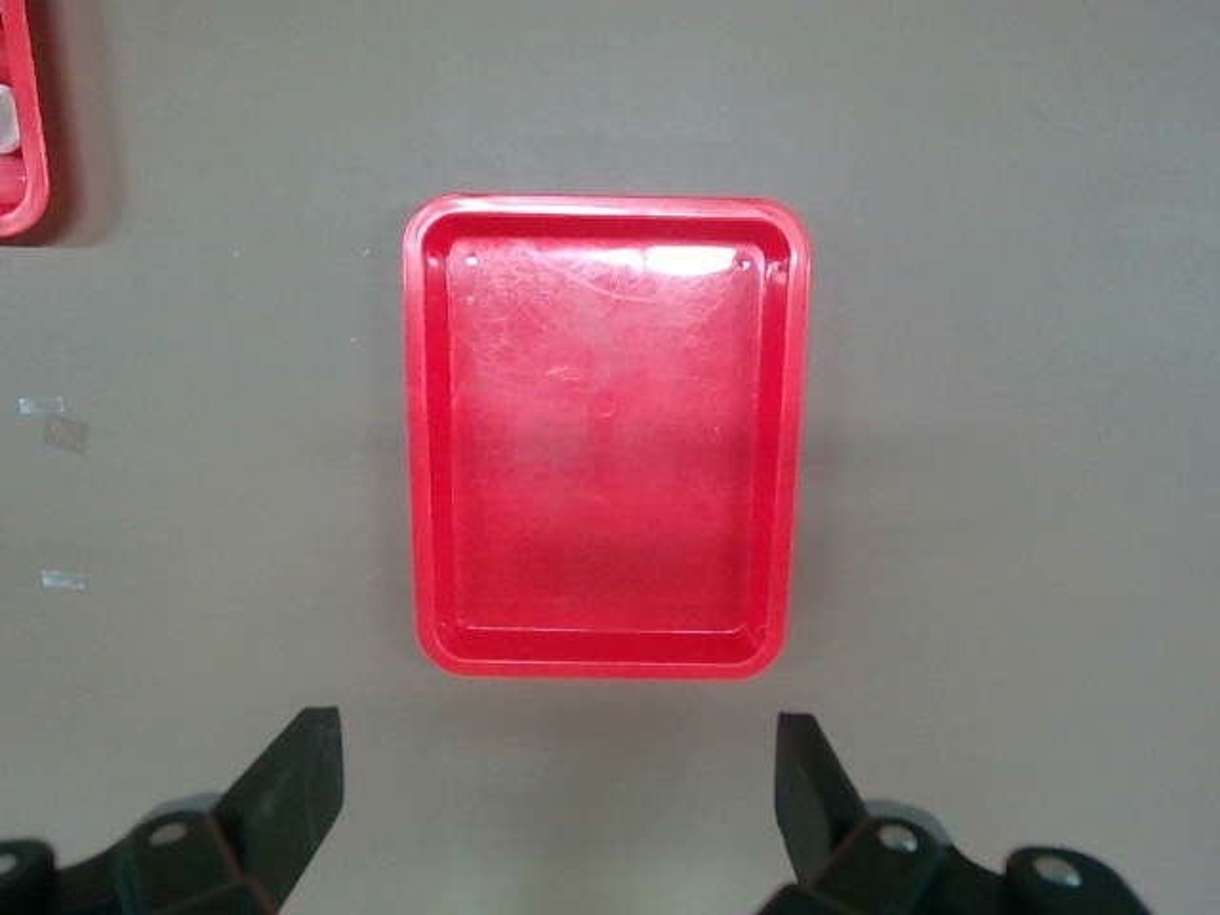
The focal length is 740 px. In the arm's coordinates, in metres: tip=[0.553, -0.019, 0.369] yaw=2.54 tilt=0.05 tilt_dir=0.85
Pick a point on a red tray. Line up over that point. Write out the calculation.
Red tray: at (607, 435)
Going straight down, the gripper lands at: (597, 457)
Offset right in the image ≈ 0.007 m
Offset up in the image ≈ 0.016 m
Image right, in the arm's axes = (cos(yaw), sin(yaw)) = (cos(2.54), sin(2.54)) = (-0.824, 0.566)
Image up, in the arm's axes = (-sin(yaw), cos(yaw)) = (-0.566, -0.824)
Move = offset right · image right + offset up · image up = 0.007 · (-0.824, 0.566) + 0.016 · (-0.566, -0.824) = (-0.015, -0.009) m
Goal = tip + move = (0.553, -0.019) + (-0.015, -0.009) = (0.538, -0.028) m
Length of the move = √((-0.015)² + (-0.009)²) = 0.017 m
Lined up to begin with (within 0.02 m)? 0.017 < 0.02, so yes
